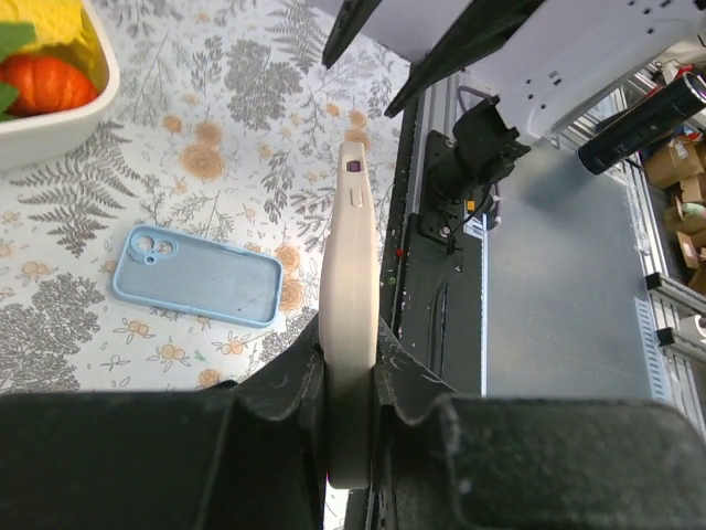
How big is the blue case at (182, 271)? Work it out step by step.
True span ≈ 15.3 cm
Edge pixels: (120, 259), (281, 292)
Span in pixels = √((281 - 120)² + (292 - 259)²) = 164 px
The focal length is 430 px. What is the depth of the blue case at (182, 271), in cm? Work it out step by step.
Depth = focal length × true span / span in pixels = 430 × 15.3 / 164 = 40.1 cm
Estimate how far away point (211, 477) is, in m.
0.03
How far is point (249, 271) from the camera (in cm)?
44.5
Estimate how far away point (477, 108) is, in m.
0.52
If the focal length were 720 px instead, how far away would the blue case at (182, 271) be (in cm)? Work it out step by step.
Depth = focal length × true span / span in pixels = 720 × 15.3 / 164 = 67.2 cm
